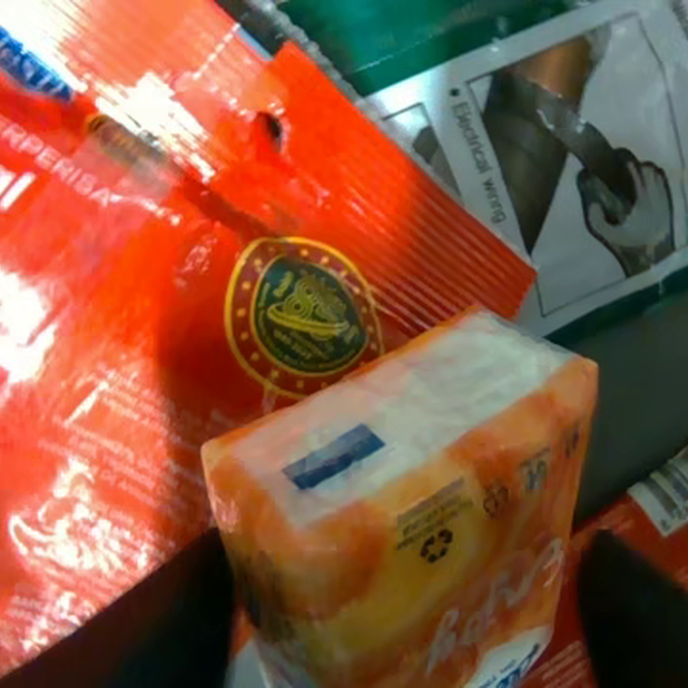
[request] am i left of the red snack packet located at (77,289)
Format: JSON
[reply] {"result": false}
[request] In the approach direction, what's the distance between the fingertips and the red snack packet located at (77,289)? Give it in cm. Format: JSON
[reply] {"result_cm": 0.9}
